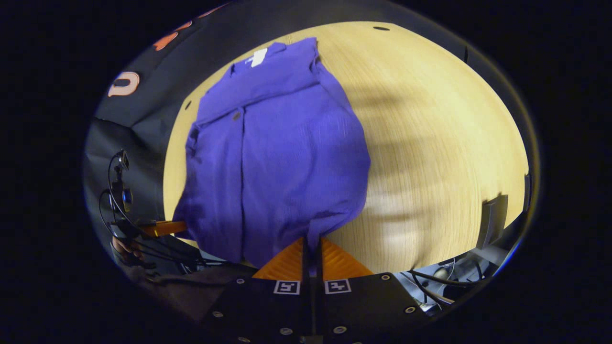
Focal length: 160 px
<question>For this image, is the camera closer to the spot at (348,207) or not, when compared with the garment located at (282,153)? Write 1 for yes and 0 for no.</question>
<answer>1</answer>
<question>Distance of the table located at (430,143) from the lens?</question>
<answer>132 mm</answer>
<question>What depth does the camera see the spot at (375,154) at?</question>
<answer>156 mm</answer>
